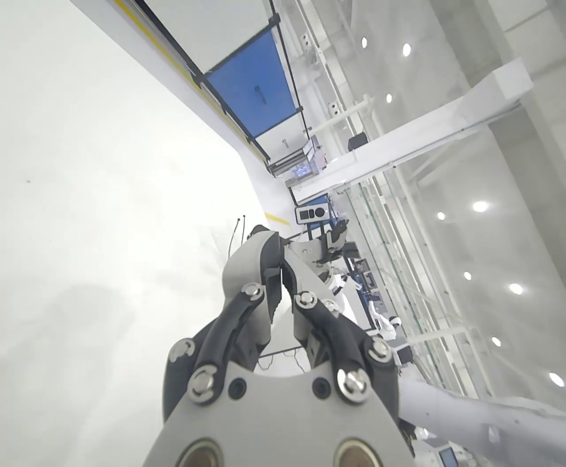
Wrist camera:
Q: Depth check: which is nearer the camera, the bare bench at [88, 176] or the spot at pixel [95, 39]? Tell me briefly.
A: The bare bench at [88, 176] is closer.
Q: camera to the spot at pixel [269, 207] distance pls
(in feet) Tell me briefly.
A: It's roughly 9.1 feet from the lens.
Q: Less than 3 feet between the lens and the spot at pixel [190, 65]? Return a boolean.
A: false
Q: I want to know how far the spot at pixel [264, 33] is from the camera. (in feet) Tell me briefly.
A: About 5.9 feet.
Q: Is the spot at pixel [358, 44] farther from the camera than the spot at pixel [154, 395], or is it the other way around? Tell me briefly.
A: The spot at pixel [358, 44].
